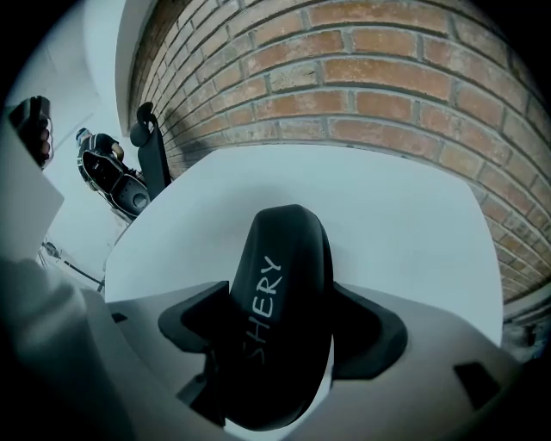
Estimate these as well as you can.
1. Which of the spot at pixel (x=162, y=268) and the spot at pixel (x=368, y=248) is at the greater distance from the camera?
The spot at pixel (x=162, y=268)
2. Which of the white table at pixel (x=388, y=232) and the spot at pixel (x=379, y=283) is at the greater distance from the camera?
The white table at pixel (x=388, y=232)
3. Which of the spot at pixel (x=229, y=257) and the spot at pixel (x=297, y=244) is at the greater distance from the camera?
The spot at pixel (x=229, y=257)
4. Which of the spot at pixel (x=393, y=249) and the spot at pixel (x=171, y=207) is at the greater distance from the camera?
The spot at pixel (x=171, y=207)
5. Measure the spot at pixel (x=393, y=249) to the spot at pixel (x=368, y=248), straight line.
31 millimetres
